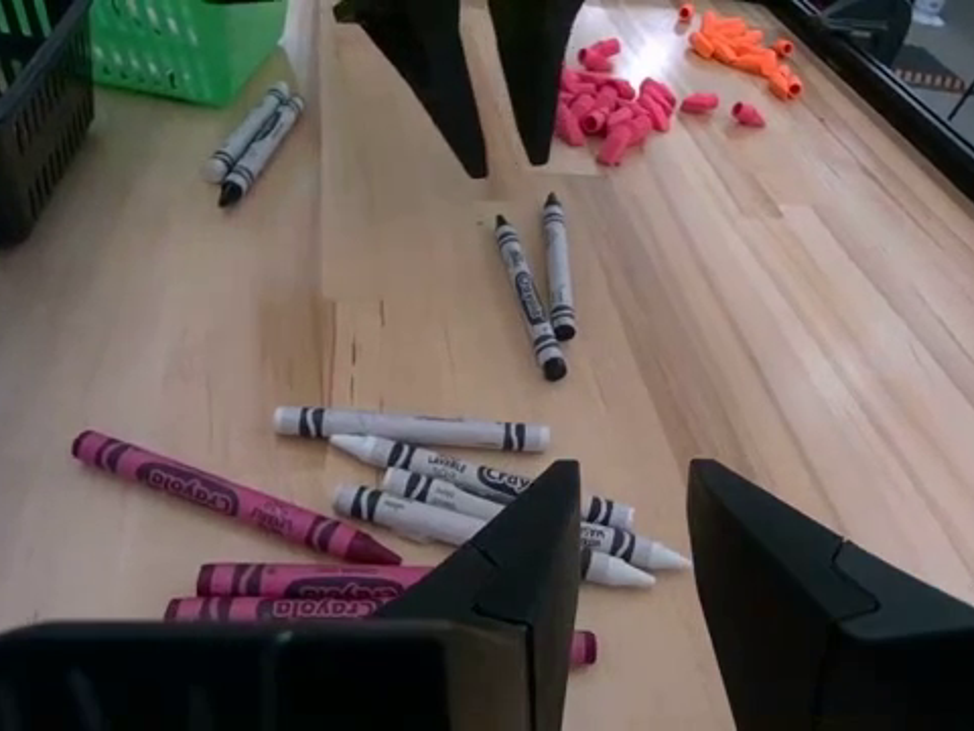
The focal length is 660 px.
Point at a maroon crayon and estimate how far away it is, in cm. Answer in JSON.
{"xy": [120, 457], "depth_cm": 17.2}
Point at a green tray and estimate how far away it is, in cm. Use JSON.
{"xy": [179, 49], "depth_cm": 27.8}
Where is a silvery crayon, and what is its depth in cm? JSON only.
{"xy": [552, 212], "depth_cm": 29.1}
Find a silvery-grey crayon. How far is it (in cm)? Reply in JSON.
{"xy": [548, 352], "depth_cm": 23.2}
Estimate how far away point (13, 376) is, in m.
0.188
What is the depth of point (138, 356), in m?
0.201
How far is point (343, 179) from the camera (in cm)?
28.6
